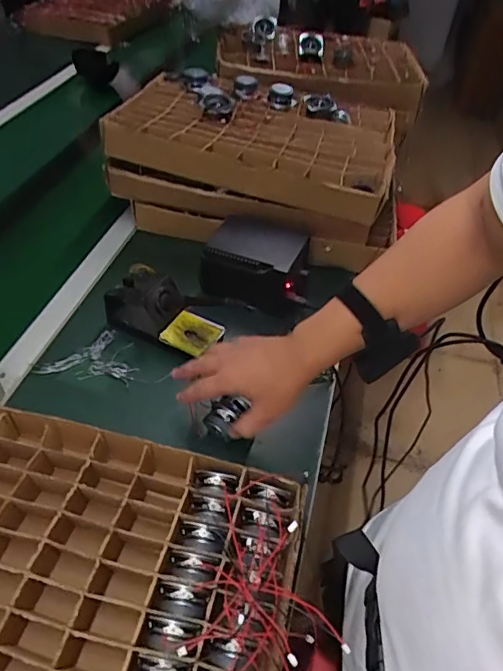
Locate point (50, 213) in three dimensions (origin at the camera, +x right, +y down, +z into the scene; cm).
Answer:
(-41.8, -25.3, 106.2)

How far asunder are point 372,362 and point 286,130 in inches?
20.79

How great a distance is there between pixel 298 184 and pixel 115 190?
13.12 inches

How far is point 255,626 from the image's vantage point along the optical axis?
449 mm

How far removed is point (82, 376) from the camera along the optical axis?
68.1 centimetres

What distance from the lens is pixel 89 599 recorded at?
0.444 meters

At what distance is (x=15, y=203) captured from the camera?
39.99 inches

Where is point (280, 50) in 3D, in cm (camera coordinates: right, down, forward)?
(6.7, -65.6, 117.5)

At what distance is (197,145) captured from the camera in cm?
81.5

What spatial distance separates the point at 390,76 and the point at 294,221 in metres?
0.516

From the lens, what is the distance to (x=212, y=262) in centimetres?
75.3

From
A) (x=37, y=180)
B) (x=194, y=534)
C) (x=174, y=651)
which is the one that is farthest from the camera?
(x=37, y=180)

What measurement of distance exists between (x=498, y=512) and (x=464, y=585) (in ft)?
0.139

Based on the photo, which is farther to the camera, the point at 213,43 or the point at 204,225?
the point at 213,43

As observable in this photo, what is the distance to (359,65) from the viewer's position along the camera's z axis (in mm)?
1112

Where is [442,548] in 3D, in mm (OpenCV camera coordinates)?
(106, 118, 283)

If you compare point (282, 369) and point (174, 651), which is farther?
point (282, 369)

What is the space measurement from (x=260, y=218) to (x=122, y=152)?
0.833ft

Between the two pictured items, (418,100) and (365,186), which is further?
(418,100)

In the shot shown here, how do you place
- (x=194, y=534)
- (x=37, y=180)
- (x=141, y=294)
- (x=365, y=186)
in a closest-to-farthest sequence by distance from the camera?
(x=194, y=534)
(x=141, y=294)
(x=365, y=186)
(x=37, y=180)

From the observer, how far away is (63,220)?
3.527 feet

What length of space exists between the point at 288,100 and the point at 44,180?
1.666ft

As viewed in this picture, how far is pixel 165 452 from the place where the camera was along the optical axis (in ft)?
1.863
